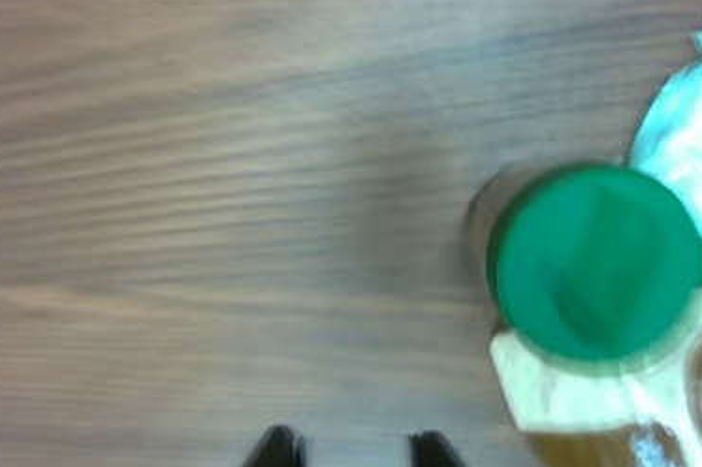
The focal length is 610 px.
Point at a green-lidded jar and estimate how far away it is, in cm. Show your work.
Position in the image: (580, 230)
Edges: (586, 164), (586, 362)
Span in pixels = 362 − 164 = 198 px
Real span ≈ 6.6 cm
Depth = focal length × real span ÷ span in pixels = 610 × 6.6 ÷ 198 = 20.3 cm
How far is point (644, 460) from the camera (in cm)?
25.0
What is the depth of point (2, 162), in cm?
29.5
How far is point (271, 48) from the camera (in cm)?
28.1
